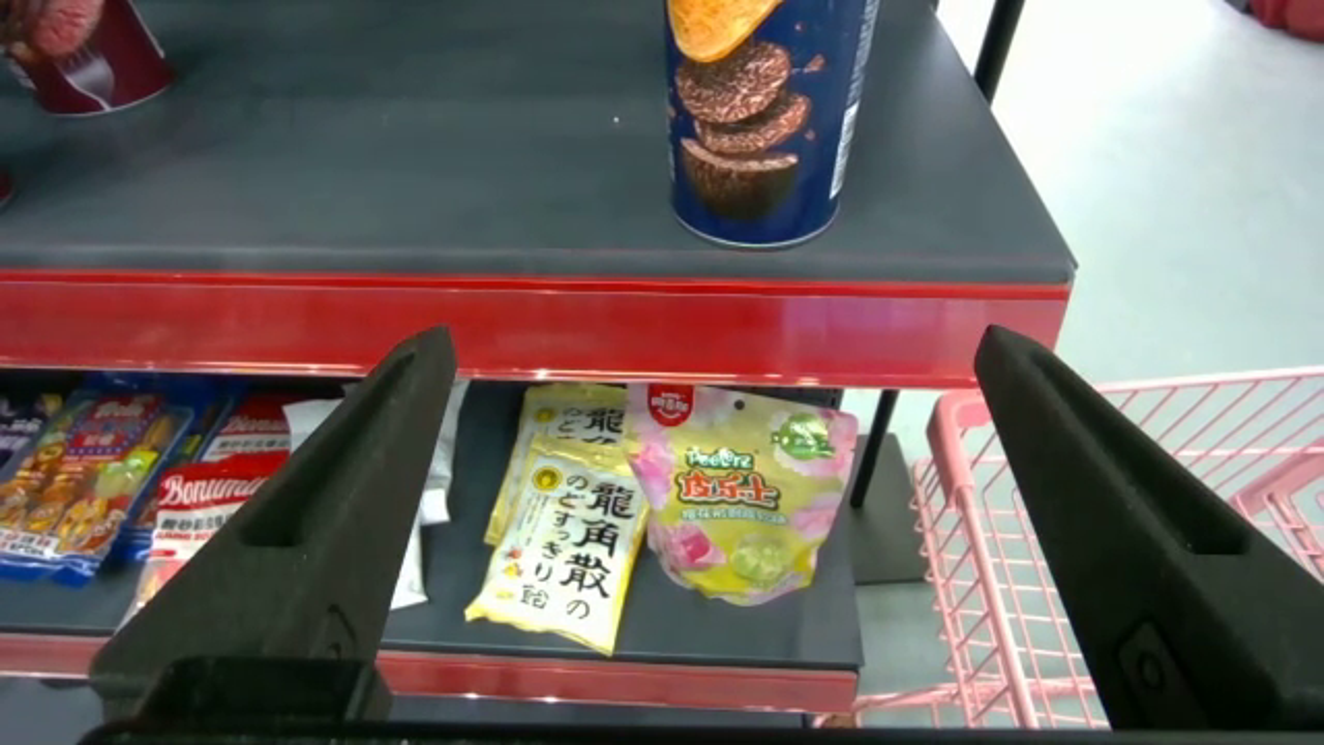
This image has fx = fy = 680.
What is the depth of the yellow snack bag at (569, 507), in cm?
63.4
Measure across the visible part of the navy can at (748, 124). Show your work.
Physical size ≈ 6.4 cm
Endpoints: (669, 124), (853, 124)
Apparent size = 853 − 669 = 184 px
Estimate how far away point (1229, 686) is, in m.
0.07
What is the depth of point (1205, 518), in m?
0.08
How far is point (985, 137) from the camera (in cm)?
31.2
